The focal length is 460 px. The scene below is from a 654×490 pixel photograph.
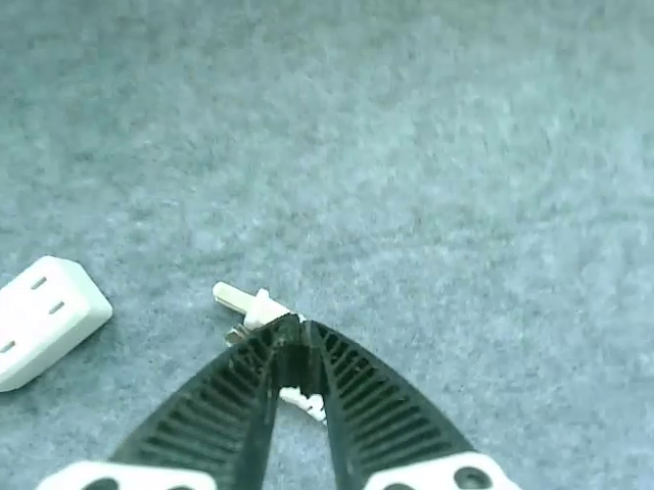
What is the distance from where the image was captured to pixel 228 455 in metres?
0.082

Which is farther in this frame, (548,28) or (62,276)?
(548,28)

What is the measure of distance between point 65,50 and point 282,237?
12.9cm

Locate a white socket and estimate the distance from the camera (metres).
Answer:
(45, 317), 0.167 metres

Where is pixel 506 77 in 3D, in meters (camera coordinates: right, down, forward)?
(0.079, -0.080, 0.219)

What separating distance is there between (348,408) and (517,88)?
7.18 inches

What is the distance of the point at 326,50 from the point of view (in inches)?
8.47

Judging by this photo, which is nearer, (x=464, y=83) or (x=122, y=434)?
(x=122, y=434)

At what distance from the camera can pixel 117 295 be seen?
18.7cm

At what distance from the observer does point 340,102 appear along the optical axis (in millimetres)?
210

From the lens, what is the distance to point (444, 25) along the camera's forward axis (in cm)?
22.2

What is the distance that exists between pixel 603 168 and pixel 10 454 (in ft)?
0.899

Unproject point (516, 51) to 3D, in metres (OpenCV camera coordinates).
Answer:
(0.085, -0.094, 0.222)

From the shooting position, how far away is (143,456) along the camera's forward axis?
0.262ft

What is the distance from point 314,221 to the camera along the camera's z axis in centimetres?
19.9

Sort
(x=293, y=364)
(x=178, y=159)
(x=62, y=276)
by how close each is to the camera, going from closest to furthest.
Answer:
1. (x=293, y=364)
2. (x=62, y=276)
3. (x=178, y=159)

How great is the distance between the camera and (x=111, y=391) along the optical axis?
0.591 ft

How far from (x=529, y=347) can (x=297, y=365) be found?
11.8 cm
